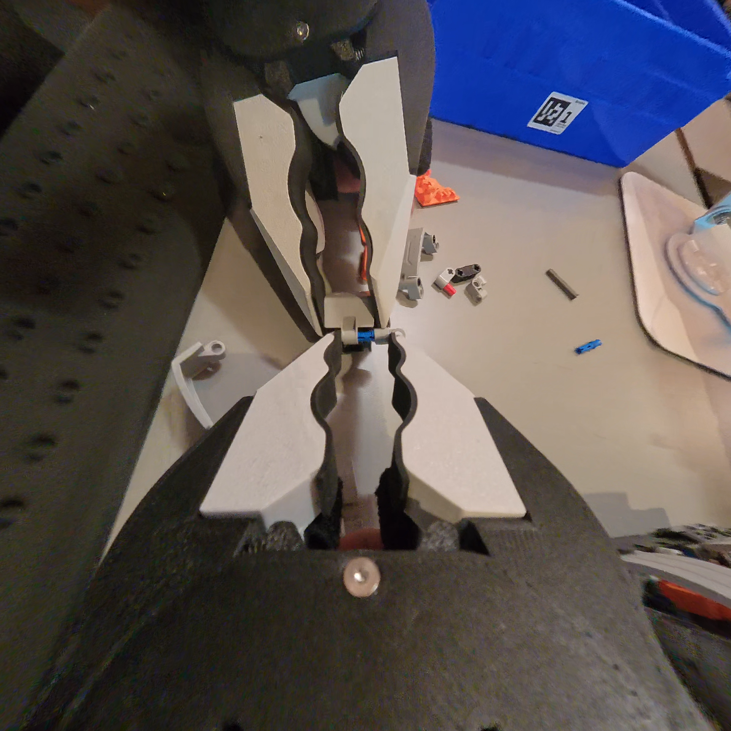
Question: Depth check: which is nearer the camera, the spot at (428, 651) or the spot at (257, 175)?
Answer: the spot at (428, 651)

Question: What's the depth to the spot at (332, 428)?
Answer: about 0.164 m

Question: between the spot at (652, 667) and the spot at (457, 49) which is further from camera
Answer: the spot at (457, 49)

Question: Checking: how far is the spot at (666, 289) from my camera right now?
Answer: about 0.287 m

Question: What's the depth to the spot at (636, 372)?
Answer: about 0.243 m

